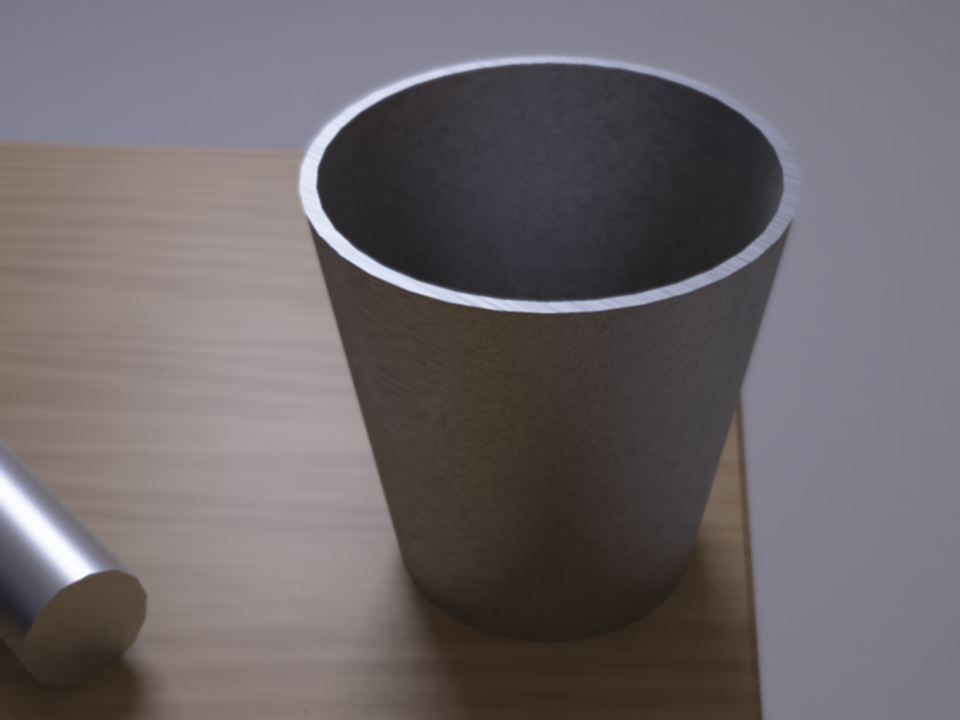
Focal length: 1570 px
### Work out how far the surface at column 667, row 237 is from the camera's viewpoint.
0.329 m

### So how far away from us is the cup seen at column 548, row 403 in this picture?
0.267 m

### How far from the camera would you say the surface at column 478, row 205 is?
0.335 m

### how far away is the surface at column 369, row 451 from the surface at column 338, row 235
0.105 m

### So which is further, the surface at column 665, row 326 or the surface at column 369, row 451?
the surface at column 369, row 451

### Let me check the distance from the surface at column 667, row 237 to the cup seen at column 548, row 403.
0.076 m

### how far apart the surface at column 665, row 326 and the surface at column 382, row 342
0.050 m

